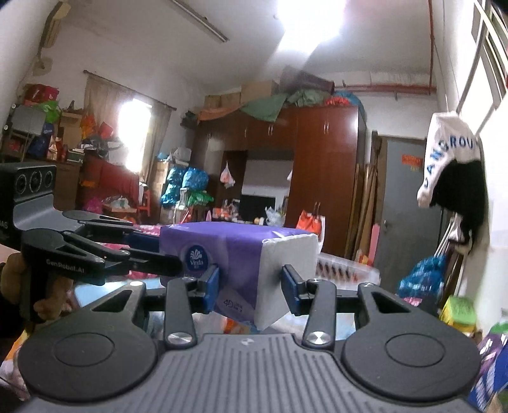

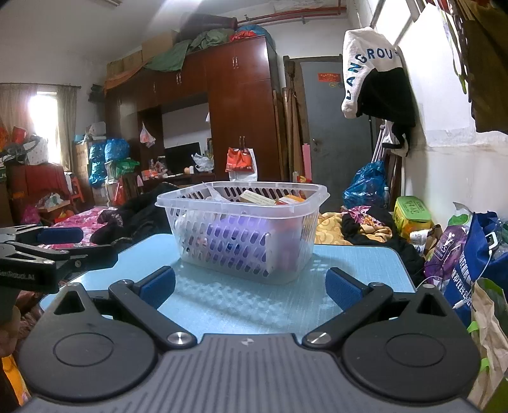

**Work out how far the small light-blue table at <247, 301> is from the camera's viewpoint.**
Approximately 0.32 m.

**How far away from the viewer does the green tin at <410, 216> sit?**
Its depth is about 1.00 m.

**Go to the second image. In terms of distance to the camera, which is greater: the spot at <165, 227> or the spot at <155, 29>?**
That's the spot at <155, 29>.

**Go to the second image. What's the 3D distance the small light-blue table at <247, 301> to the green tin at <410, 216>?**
About 1.07 m.

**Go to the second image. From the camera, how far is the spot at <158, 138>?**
Roughly 3.35 m from the viewpoint.

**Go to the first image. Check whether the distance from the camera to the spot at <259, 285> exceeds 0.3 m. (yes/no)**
no

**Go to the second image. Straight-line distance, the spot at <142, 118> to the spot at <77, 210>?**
Around 1.61 m, point to point.

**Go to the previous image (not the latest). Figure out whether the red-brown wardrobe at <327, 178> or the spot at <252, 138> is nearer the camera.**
The red-brown wardrobe at <327, 178>.

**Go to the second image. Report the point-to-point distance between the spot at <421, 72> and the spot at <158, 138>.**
Around 3.44 m.

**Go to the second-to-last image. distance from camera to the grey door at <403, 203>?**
2.32 m.

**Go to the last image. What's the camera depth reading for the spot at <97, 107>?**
Looks like 3.20 m.

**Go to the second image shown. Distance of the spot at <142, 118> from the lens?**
3.03 m from the camera.

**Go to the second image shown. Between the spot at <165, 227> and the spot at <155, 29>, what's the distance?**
Around 3.39 m.

